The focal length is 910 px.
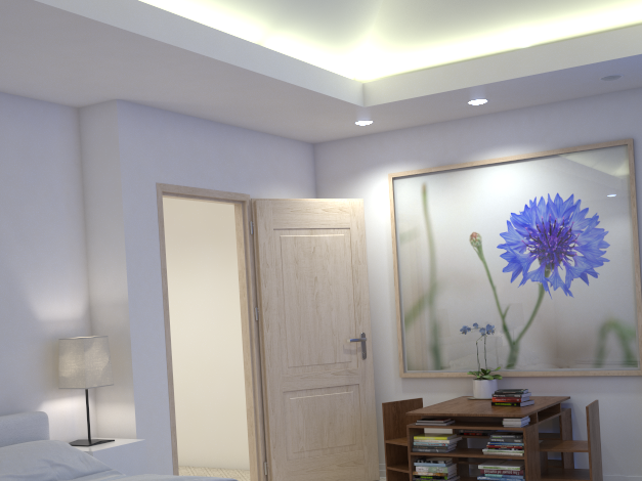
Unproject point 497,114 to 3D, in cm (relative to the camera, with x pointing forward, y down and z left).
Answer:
(618, -84, -117)

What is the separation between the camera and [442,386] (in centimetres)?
631

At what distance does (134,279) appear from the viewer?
5.10 meters

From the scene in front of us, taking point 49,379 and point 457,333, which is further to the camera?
point 457,333

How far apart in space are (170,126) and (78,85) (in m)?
0.82

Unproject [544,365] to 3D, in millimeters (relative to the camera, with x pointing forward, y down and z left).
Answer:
(5935, 823, -1462)

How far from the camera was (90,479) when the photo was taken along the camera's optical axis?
14.0ft

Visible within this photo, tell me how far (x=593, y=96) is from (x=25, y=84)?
3441mm

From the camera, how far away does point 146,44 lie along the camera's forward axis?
416 centimetres

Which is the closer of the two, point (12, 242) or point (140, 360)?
point (12, 242)

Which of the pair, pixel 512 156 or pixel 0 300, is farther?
pixel 512 156

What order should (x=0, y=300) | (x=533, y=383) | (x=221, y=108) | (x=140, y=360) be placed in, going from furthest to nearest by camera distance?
(x=533, y=383) → (x=221, y=108) → (x=140, y=360) → (x=0, y=300)

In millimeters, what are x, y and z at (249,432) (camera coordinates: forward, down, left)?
(6008, 1290, 482)

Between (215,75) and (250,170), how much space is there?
1470 mm

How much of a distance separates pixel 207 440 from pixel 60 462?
320cm

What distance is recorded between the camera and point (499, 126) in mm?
6173

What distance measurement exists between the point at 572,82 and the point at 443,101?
774 mm

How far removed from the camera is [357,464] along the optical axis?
20.7 ft

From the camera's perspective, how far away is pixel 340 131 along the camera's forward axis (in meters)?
6.49

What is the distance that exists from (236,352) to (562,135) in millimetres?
3021

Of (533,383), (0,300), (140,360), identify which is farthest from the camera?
(533,383)

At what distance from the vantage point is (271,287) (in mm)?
6104

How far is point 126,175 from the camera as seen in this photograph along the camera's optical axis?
513cm
